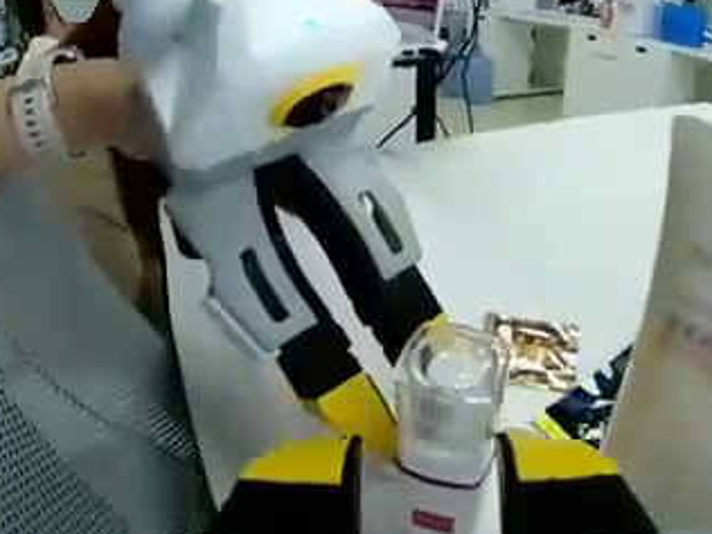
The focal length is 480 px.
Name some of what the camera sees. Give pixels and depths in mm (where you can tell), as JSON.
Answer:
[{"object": "bench", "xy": [553, 224], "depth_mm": 408}, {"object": "small clear jar", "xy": [449, 426]}]

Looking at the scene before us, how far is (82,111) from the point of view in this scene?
18.4cm

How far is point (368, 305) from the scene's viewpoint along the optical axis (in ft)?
0.60

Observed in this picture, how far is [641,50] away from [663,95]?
30.3cm

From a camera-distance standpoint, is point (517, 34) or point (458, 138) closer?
point (458, 138)

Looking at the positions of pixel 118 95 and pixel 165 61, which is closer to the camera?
pixel 165 61

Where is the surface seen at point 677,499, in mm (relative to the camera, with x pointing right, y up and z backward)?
(80, -64, -92)

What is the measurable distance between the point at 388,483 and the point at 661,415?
5.82 inches

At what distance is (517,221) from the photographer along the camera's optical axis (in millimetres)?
419

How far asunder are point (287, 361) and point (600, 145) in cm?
59.6

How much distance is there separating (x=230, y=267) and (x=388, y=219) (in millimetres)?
63

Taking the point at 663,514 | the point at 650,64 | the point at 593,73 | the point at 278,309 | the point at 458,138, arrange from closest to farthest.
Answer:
the point at 663,514 → the point at 278,309 → the point at 458,138 → the point at 650,64 → the point at 593,73

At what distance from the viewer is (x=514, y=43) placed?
3.18 m

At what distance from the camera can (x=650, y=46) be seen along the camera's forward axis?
204.9 cm

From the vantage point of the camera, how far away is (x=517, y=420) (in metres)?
0.24

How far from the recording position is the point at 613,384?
24.3cm

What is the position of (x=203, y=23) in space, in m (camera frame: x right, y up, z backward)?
(-0.042, 0.062, -0.109)

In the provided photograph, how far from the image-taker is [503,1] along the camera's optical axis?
316.2 cm
